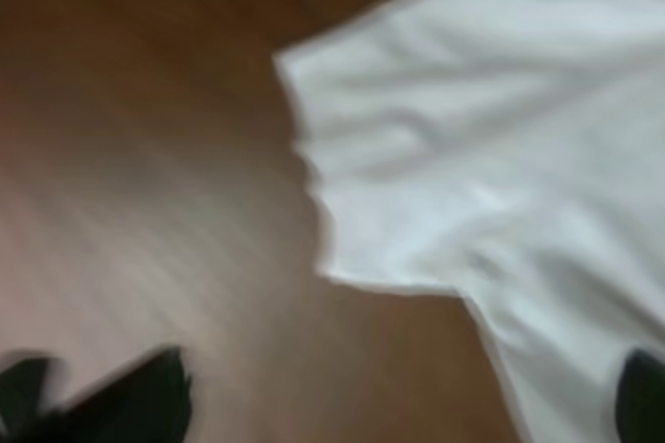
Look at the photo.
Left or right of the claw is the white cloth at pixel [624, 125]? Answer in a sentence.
Aligning the TCP with the white cloth at pixel [624, 125] requires a shift to the right.
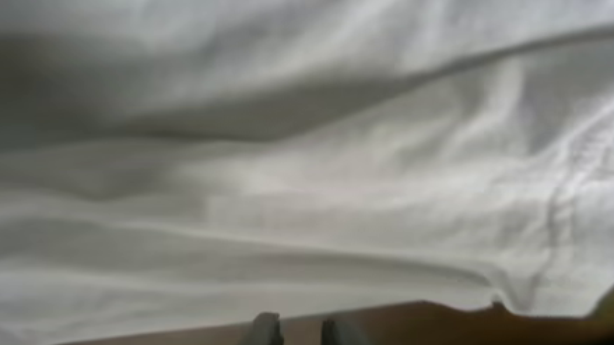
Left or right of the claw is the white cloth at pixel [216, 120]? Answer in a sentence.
Aligning the TCP with the white cloth at pixel [216, 120] requires a shift to the left.
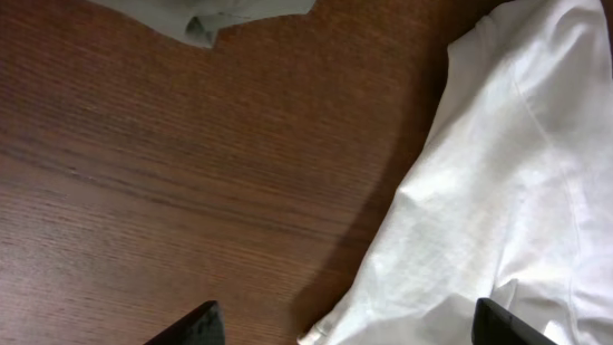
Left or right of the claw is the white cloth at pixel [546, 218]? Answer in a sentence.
Aligning the TCP with the white cloth at pixel [546, 218] requires a shift to the right.
